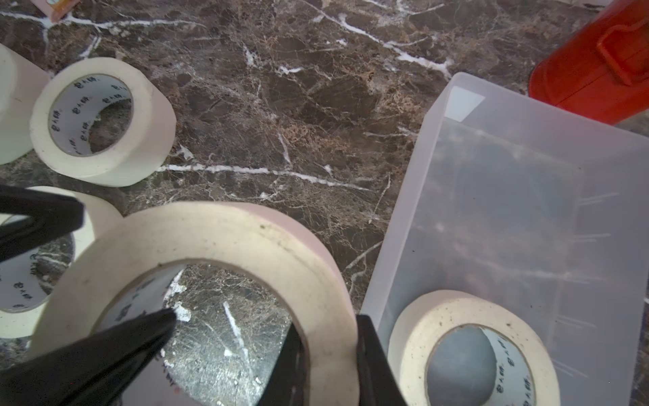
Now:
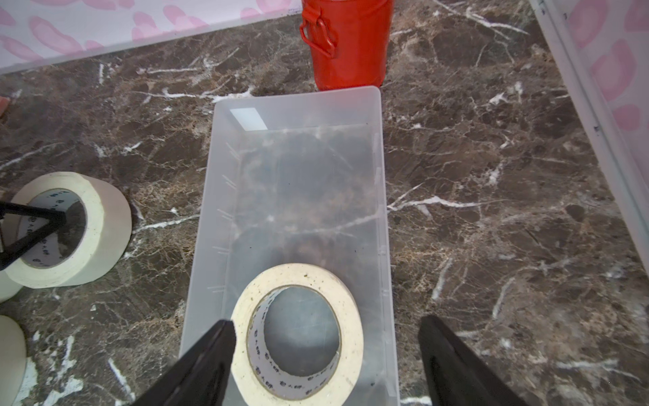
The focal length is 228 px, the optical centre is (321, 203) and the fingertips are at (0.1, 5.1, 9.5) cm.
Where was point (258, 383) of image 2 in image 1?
out of view
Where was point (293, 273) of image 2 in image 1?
[495, 315]
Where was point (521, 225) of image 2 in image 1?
out of view
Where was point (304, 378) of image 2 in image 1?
out of view
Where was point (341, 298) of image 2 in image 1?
[544, 367]
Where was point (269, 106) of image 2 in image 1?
[499, 101]
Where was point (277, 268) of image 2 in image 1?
[476, 302]
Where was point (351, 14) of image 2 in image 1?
out of view
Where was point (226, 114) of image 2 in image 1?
[450, 90]
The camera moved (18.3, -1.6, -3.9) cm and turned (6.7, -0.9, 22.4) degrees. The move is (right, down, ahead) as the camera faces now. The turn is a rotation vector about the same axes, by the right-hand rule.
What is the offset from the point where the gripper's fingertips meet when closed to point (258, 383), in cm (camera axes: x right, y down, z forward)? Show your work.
In image 1: out of view, so can't triangulate
Depth ≈ 18.1 cm
Right of the camera ≈ -5.0 cm
Down from the camera ≈ 13.4 cm
Offset = (right, down, depth) − fingertips = (-5.0, 13.4, 18.1) − (0.1, 5.1, 9.5) = (-5.1, 8.3, 8.6) cm
Would the fingertips close on that exact spot? no
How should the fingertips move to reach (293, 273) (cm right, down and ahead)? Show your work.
In image 1: (495, 315)
Lens distortion: small
Corrected for the turn = (495, 315) rotated by (-6.7, 0.9, -22.4) degrees = (546, 269)
Parallax in x = 546 − 293 = 253 px
Pixels from centre = 546 − 321 = 225 px
Depth = (focal length × move right − pixels from centre × move ahead) / parallax = (228 × 18.3 − 225 × (-3.9)) / 253 = (4172.4 − (-877.5)) / 253 = 5049.9 / 253 = 20.0 cm
Right of the camera ≈ -2.5 cm
Down from the camera ≈ 5.7 cm
Offset = (right, down, depth) − fingertips = (-2.5, 5.7, 20.0) − (0.1, 5.1, 9.5) = (-2.6, 0.6, 10.5) cm
Would the fingertips close on that exact spot? no
